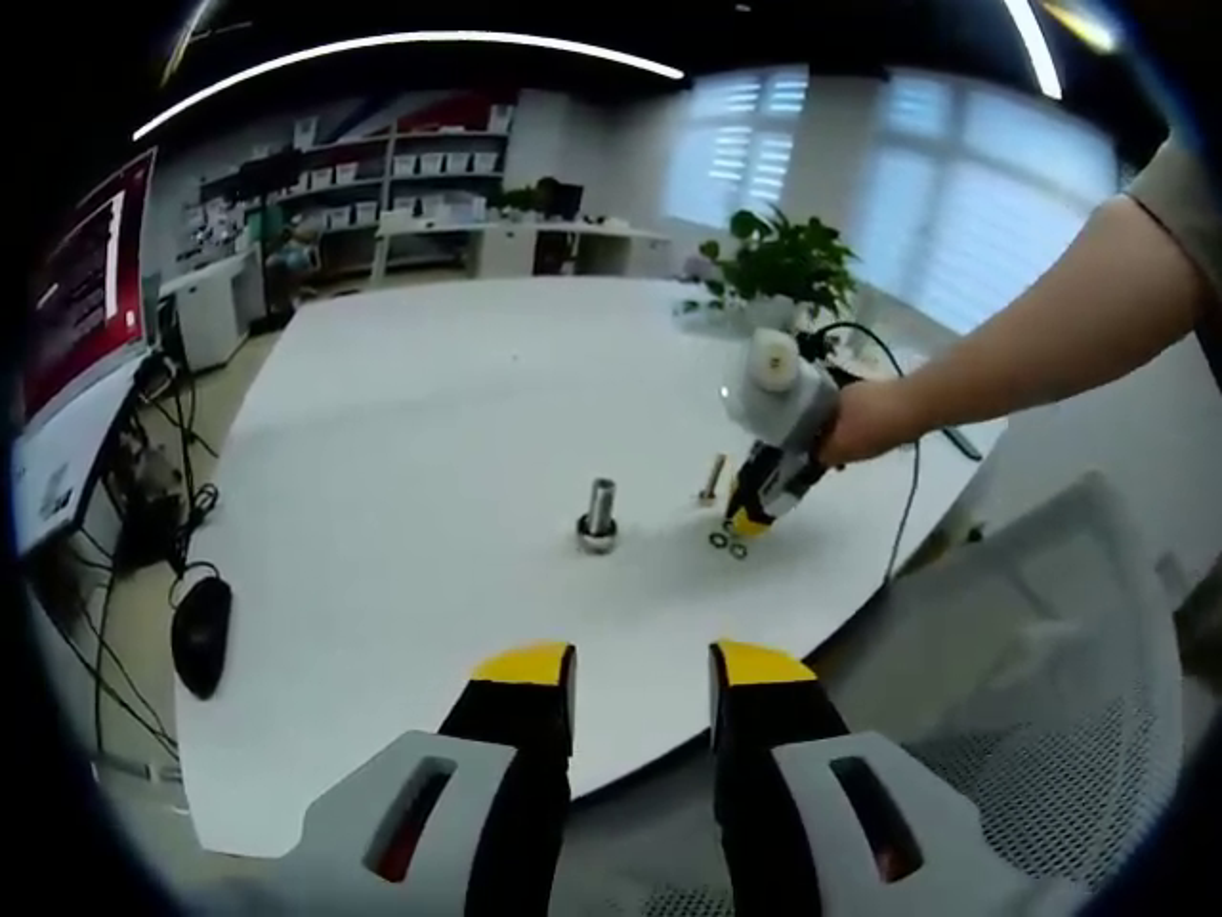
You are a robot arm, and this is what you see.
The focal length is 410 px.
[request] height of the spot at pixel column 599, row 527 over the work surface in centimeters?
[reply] ~2.8 cm
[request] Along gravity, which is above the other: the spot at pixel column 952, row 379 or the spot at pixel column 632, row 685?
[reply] The spot at pixel column 952, row 379
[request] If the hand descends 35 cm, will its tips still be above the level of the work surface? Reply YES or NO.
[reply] NO
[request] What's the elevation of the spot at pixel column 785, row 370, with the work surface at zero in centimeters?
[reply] ~19.5 cm
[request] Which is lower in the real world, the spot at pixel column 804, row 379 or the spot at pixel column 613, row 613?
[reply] The spot at pixel column 613, row 613
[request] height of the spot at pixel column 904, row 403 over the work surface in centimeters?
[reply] ~19.9 cm
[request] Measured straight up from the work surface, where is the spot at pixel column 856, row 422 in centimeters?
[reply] ~17.0 cm
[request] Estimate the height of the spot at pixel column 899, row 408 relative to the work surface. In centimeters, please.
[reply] ~19.5 cm
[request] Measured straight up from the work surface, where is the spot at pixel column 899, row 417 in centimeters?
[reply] ~18.9 cm
